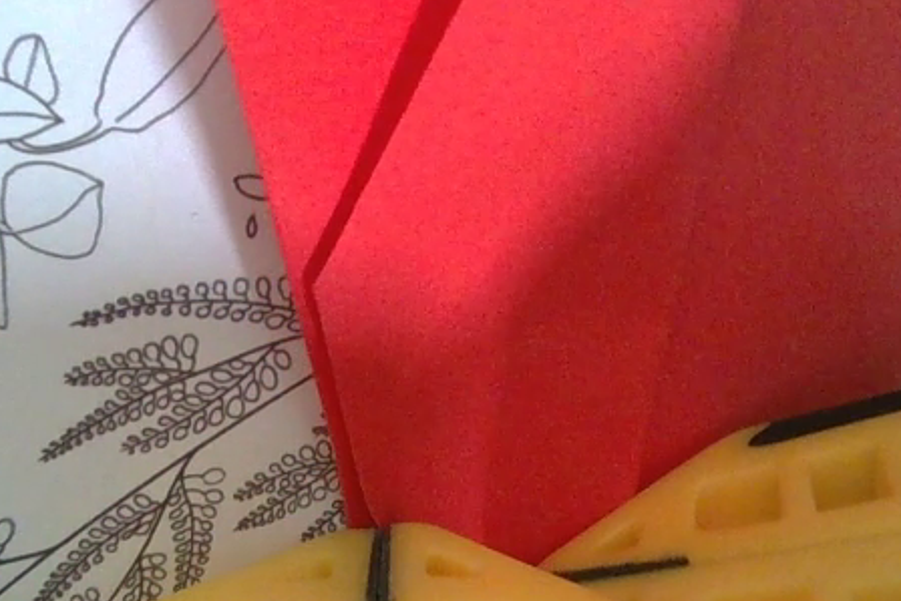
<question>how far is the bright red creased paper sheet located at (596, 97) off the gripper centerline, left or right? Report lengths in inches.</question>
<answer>Right: 1.0 inches</answer>
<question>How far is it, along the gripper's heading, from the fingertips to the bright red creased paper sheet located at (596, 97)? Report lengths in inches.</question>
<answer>0.7 inches</answer>
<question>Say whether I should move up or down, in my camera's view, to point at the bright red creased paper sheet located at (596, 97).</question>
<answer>Up</answer>
